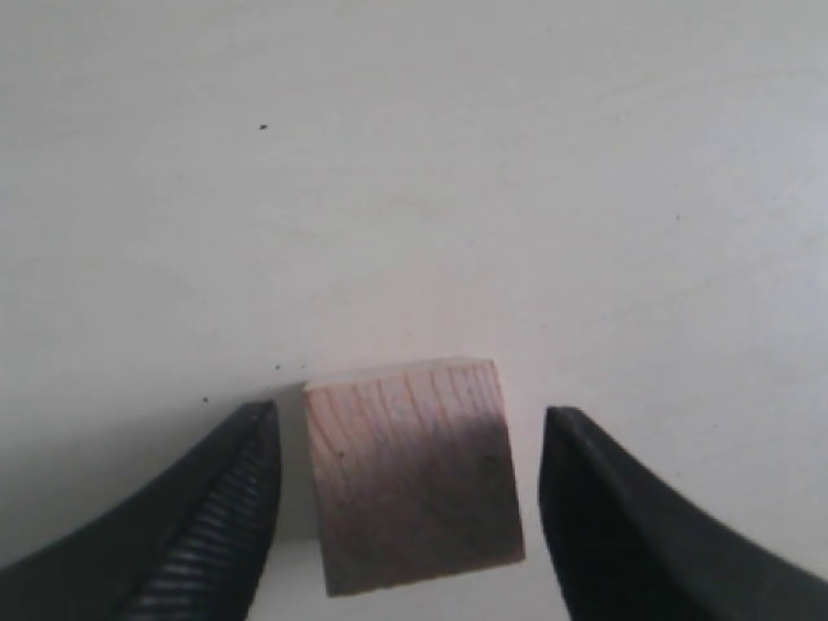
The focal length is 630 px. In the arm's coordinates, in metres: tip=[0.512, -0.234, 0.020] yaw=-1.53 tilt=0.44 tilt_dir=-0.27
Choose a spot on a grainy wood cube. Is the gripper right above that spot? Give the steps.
Grainy wood cube: pixel (412, 453)
Where the gripper would land: (420, 451)
Error right in the image ~ -0.004 m
Error up in the image ~ 0.002 m
Image right, in the arm's axes = (cos(yaw), sin(yaw)) = (cos(-1.53), sin(-1.53)) = (0.041, -0.999)
Image up, in the arm's axes = (-sin(yaw), cos(yaw)) = (0.999, 0.041)
Move = error right * image right + error up * image up = -0.004 * (0.041, -0.999) + 0.002 * (0.999, 0.041) = (0.002, 0.004) m
Target = tip + move = (0.512, -0.234) + (0.002, 0.004) = (0.514, -0.230) m
Distance to move = sqrt(0.002**2 + 0.004**2) = 0.004 m
Lined up (within 0.02 m)? 0.004 < 0.02, so yes
